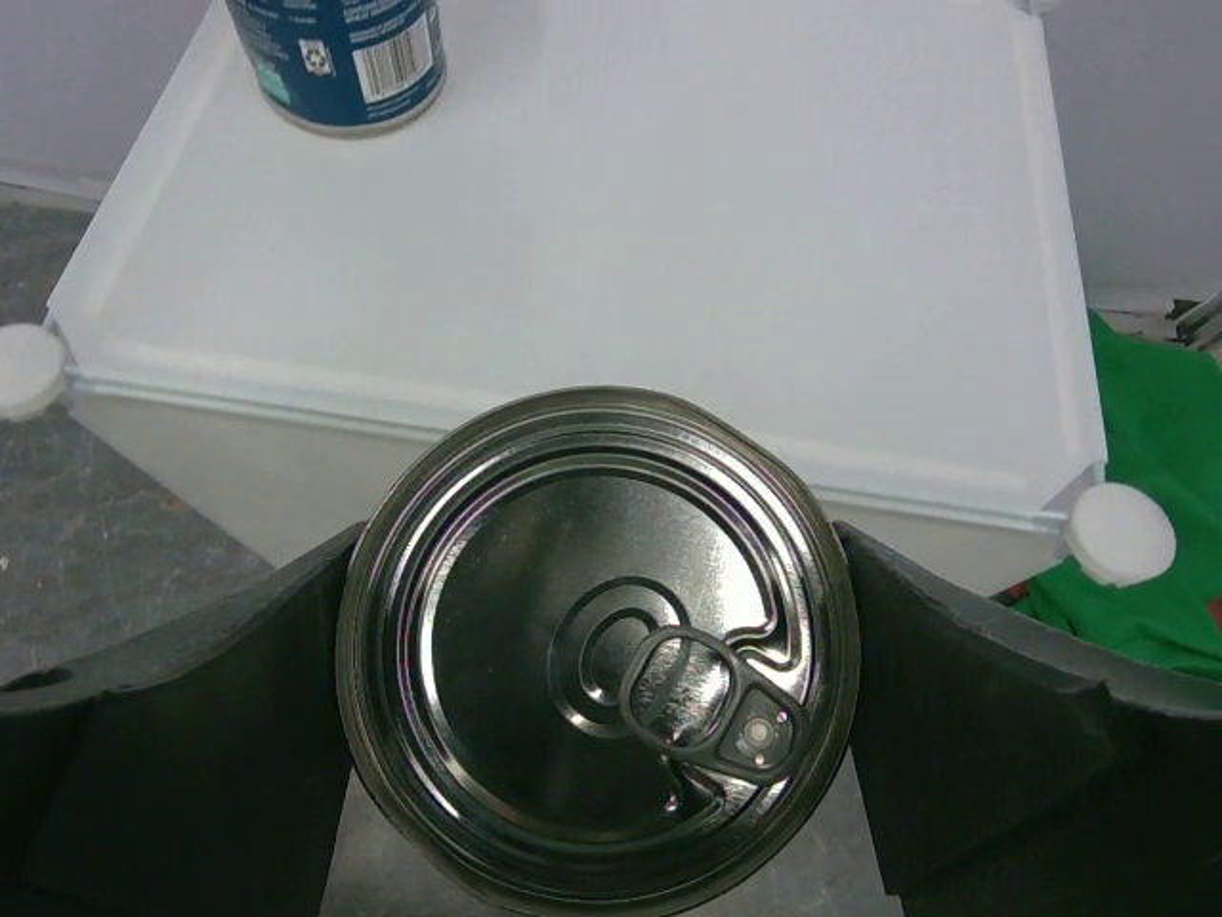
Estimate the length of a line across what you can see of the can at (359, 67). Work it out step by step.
Physical span ≈ 7.9 cm
Endpoints: (254, 67), (445, 67)
Span in pixels = 445 - 254 = 191 px
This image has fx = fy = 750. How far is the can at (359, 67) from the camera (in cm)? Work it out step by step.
Depth = focal length * physical span / span in pixels = 750 * 7.9 / 191 = 31.0 cm
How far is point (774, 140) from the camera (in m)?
0.333
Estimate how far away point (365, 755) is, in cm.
10.9
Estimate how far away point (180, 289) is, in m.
0.288
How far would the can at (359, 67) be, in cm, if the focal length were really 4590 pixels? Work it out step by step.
Depth = focal length * physical span / span in pixels = 4590 * 7.9 / 191 = 189.8 cm
